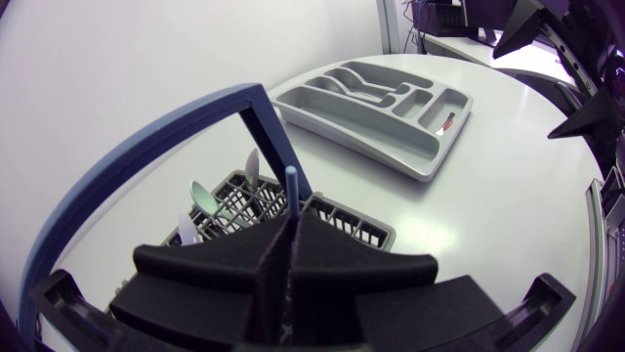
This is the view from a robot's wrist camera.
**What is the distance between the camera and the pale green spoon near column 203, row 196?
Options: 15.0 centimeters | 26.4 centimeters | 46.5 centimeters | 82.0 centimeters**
15.0 centimeters

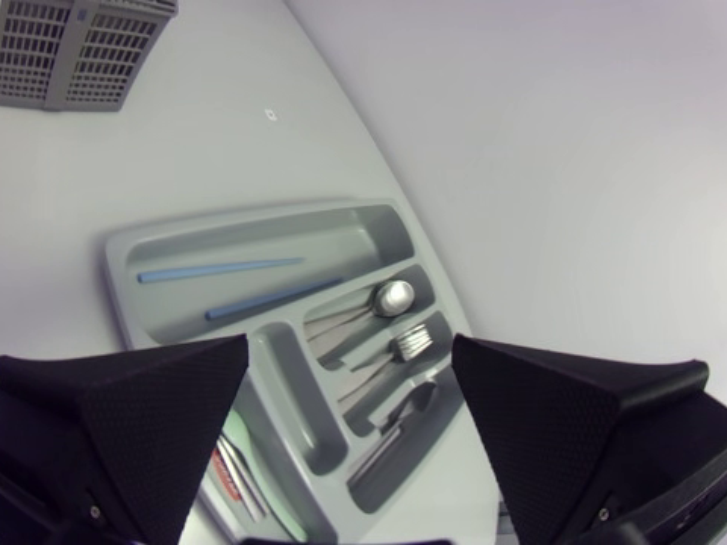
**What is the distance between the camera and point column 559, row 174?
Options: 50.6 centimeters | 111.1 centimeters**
50.6 centimeters

